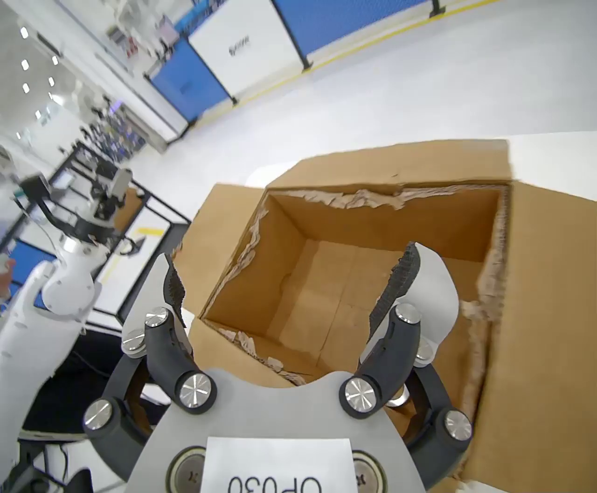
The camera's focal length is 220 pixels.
For the spot at (285, 9) versus the spot at (288, 194), the deeper object is the spot at (285, 9).
The spot at (360, 319) appears at a camera distance of 35 cm.
Looking through the camera, the spot at (385, 124) is about 147 cm away.
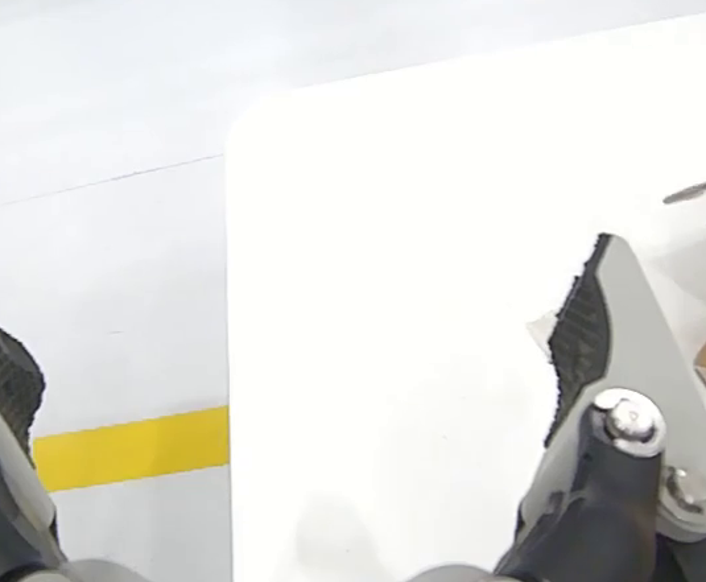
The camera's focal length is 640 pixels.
For the spot at (247, 517) versus the spot at (360, 21), the deeper object is the spot at (360, 21).
The spot at (550, 172) appears at a camera distance of 42 cm.
Looking through the camera, the spot at (123, 71) is about 159 cm away.
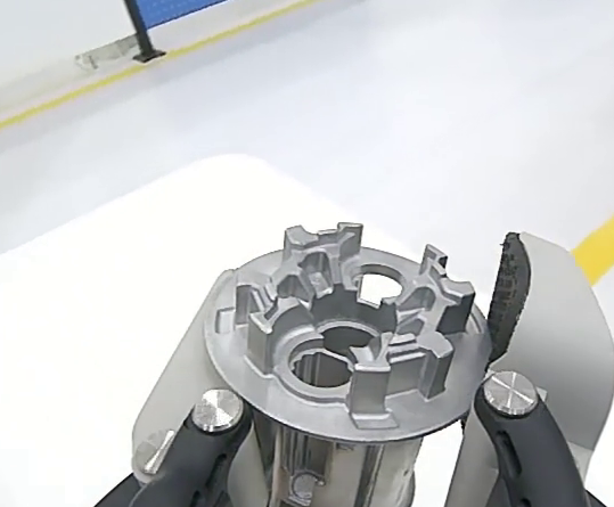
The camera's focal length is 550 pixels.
For the spot at (548, 226) versus the spot at (175, 34), the deeper object is the spot at (175, 34).
The spot at (520, 89) appears at a camera distance of 181 cm.
Looking through the camera, the spot at (131, 260) is about 41 cm away.
